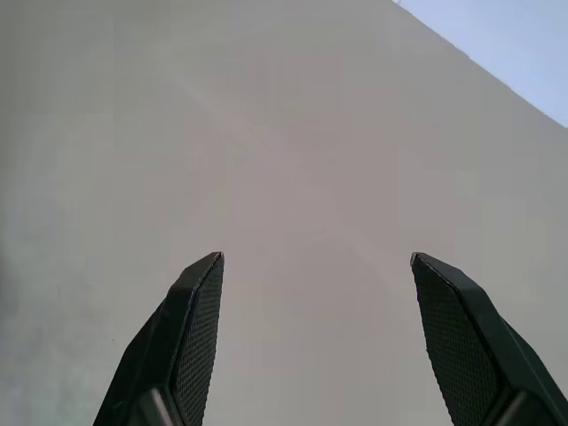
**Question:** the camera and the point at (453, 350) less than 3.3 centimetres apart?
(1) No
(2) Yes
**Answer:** (1) No

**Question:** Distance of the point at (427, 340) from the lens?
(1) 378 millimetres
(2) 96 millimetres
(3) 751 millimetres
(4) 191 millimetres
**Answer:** (2) 96 millimetres

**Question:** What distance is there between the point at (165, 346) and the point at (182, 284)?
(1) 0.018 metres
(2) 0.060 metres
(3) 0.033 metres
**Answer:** (1) 0.018 metres

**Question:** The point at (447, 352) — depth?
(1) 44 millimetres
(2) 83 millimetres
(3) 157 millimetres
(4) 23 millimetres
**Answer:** (2) 83 millimetres

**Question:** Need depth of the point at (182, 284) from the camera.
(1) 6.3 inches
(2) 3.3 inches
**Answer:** (2) 3.3 inches

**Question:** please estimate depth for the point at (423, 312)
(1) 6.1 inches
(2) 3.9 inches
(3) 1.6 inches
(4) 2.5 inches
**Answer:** (2) 3.9 inches

